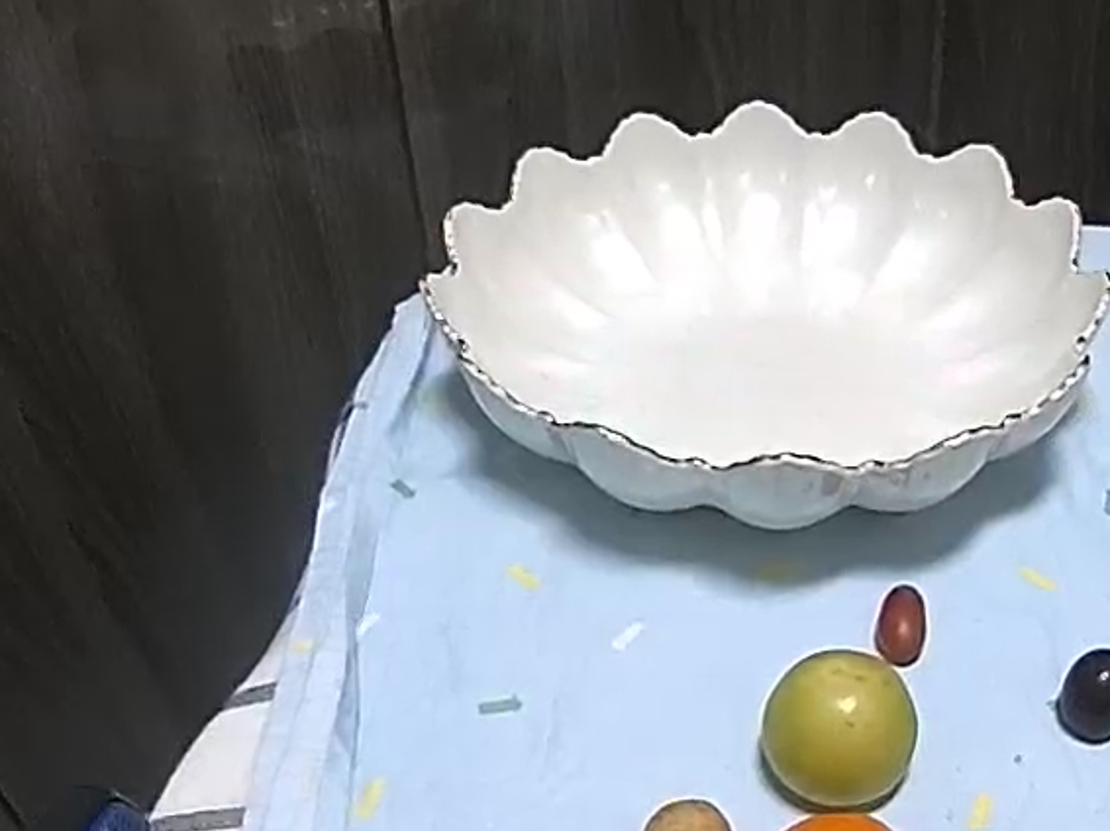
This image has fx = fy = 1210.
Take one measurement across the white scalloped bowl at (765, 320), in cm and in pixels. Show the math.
True span ~ 27.3 cm
Opposite edges: (424, 286), (1090, 343)
Span in the image = sqrt((1090 - 424)**2 + (343 - 286)**2) = 668 px
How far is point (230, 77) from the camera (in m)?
0.588
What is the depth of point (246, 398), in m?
0.694
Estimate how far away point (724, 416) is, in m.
0.506
